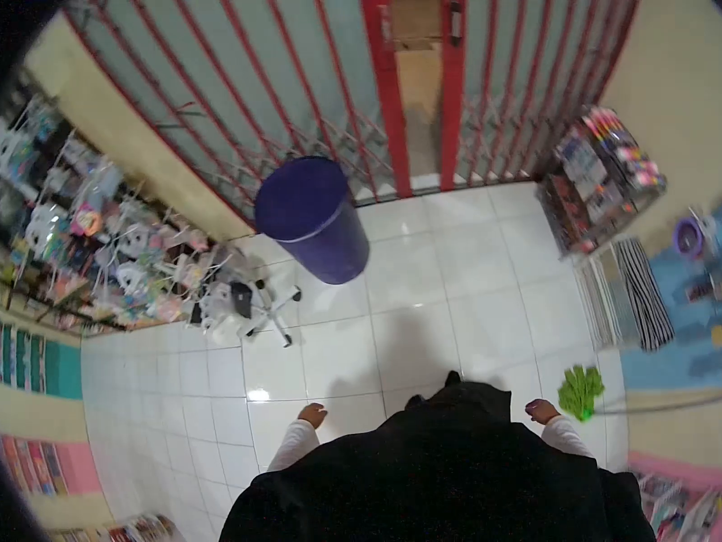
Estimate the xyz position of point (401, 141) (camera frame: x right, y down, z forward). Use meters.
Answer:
(0.173, -0.596, 1.173)

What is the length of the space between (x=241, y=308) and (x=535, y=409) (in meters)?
1.058

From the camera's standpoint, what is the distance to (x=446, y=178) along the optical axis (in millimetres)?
1411

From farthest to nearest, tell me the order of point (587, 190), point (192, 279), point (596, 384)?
point (596, 384)
point (587, 190)
point (192, 279)

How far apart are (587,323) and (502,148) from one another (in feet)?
3.466

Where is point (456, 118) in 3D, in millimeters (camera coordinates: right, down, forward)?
(422, -706, 1084)

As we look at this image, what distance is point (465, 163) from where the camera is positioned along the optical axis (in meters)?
1.350

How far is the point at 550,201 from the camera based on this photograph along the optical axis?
4.212ft

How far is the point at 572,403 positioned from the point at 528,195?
1.193 m

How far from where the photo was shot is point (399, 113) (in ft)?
3.346

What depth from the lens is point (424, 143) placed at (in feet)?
6.636

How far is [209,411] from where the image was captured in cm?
139.3

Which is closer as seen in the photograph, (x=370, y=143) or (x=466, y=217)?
(x=370, y=143)

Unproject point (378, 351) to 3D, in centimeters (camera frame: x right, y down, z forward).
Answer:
(8.4, 39.1, 130.7)

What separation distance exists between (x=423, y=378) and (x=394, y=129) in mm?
1149

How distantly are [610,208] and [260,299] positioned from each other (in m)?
1.753

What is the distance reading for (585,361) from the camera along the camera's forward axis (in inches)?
40.26

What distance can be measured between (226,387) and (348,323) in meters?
0.869

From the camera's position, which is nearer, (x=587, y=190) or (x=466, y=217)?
(x=587, y=190)

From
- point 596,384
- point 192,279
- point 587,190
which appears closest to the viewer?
point 192,279

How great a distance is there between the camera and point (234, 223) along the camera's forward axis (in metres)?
1.540

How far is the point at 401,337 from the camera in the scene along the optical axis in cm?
132.0
